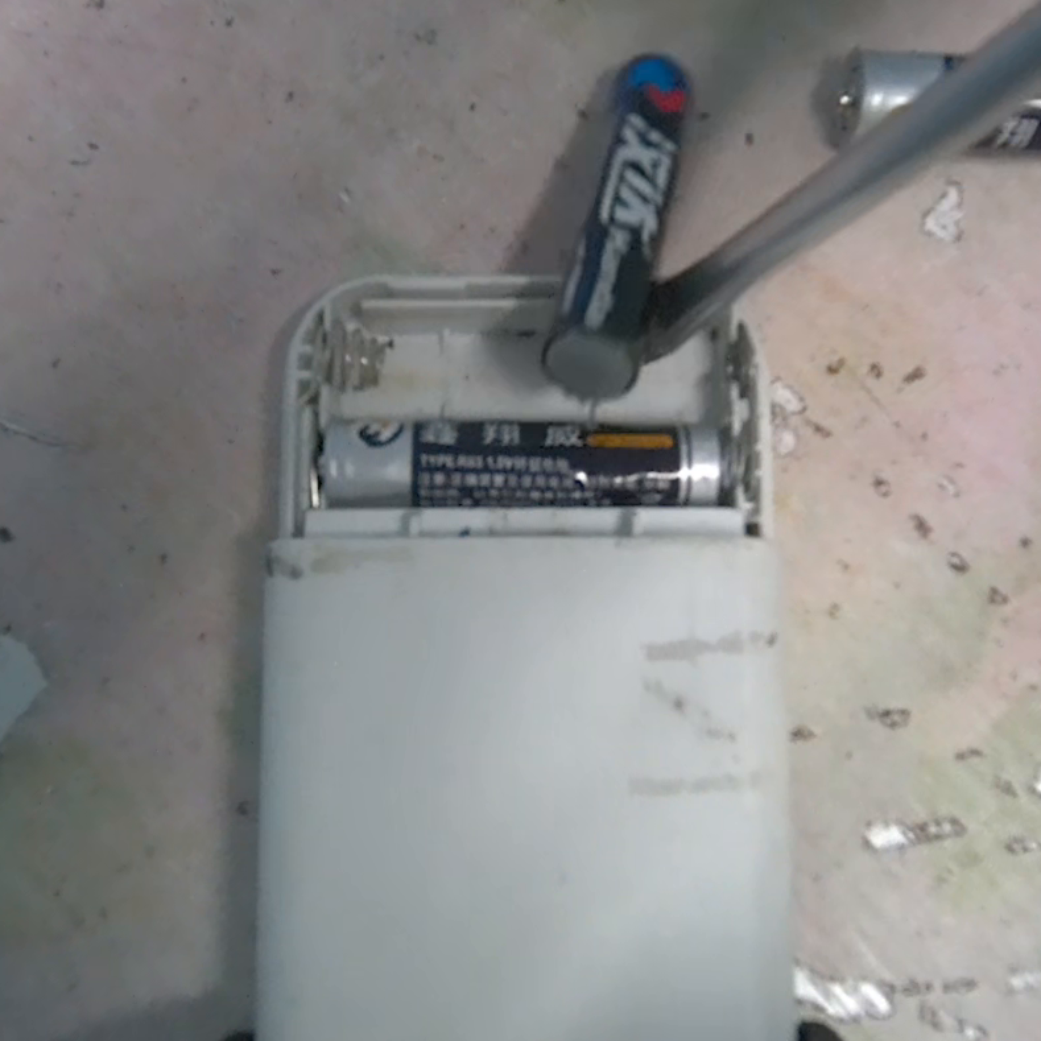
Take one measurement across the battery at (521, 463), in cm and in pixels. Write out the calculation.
Physical size ≈ 4.3 cm
Opposite edges: (318, 463), (722, 463)
Size in the image = 722 - 318 = 404 px
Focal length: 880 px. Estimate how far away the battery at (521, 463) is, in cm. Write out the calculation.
Distance from the camera = focal length · physical size / size in the image = 880 · 4.3 / 404 = 9.4 cm
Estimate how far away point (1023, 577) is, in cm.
10.5
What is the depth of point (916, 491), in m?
0.106
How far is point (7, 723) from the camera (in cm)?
10.5
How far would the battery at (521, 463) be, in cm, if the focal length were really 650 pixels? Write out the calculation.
Distance from the camera = focal length · physical size / size in the image = 650 · 4.3 / 404 = 6.9 cm
